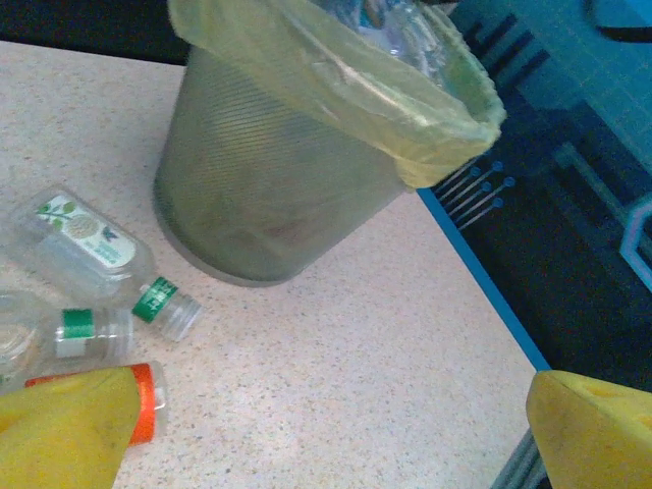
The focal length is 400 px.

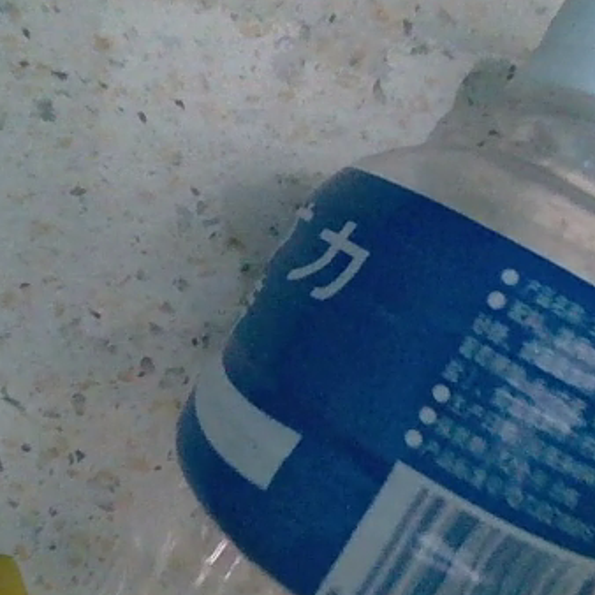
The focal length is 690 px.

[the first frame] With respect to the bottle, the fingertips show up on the right side of the frame.
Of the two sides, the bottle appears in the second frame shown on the right.
